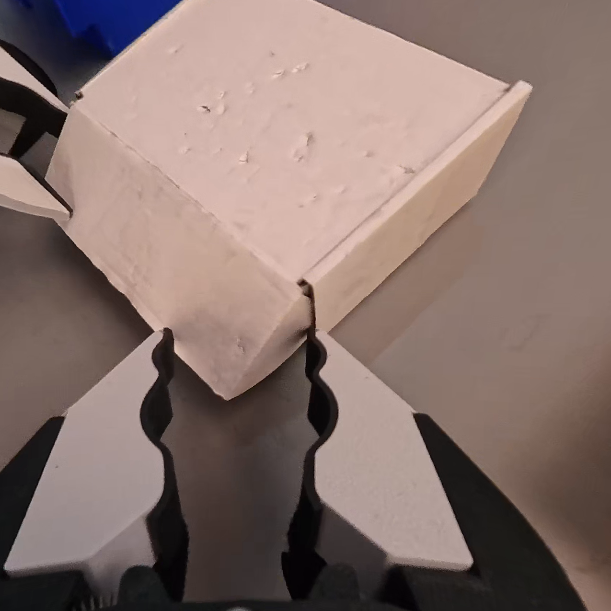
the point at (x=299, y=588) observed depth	5.1 inches
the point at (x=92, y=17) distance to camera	10.0 inches
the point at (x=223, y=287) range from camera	5.5 inches
